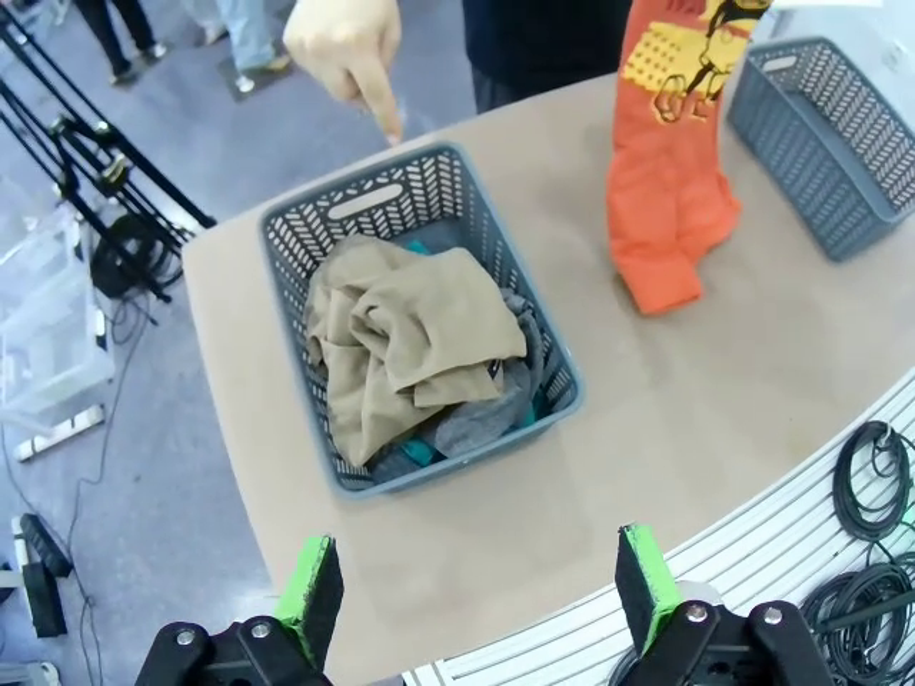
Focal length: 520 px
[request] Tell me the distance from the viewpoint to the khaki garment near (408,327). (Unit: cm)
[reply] 40.2
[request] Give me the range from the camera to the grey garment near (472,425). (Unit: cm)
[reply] 45.9
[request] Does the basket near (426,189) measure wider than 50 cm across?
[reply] no
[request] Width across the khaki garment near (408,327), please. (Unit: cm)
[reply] 16.2
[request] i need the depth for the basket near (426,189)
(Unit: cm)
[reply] 55.1
